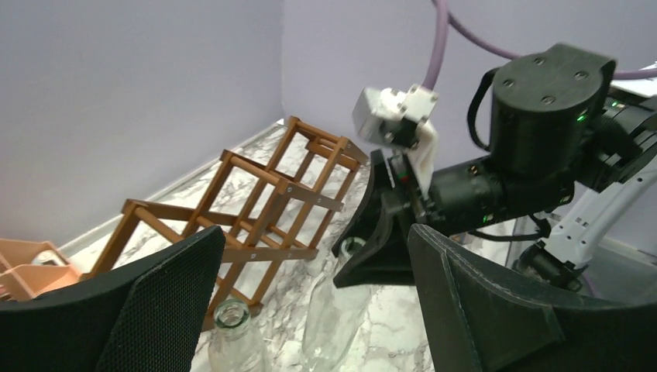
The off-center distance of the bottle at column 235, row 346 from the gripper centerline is 7.5 cm left.
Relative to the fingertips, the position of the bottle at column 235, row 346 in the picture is lower.
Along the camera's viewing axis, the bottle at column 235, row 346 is 28.5 cm out.
